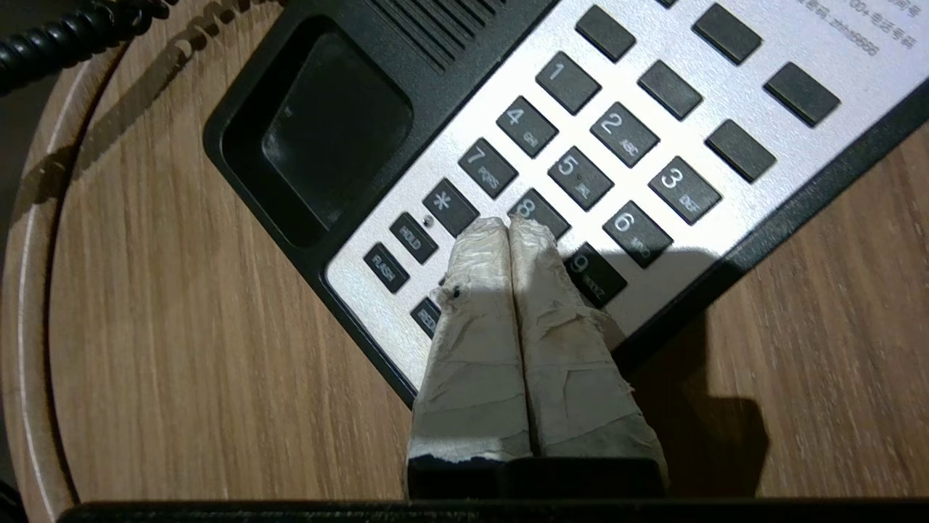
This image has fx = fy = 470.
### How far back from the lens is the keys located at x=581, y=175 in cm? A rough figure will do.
12 centimeters

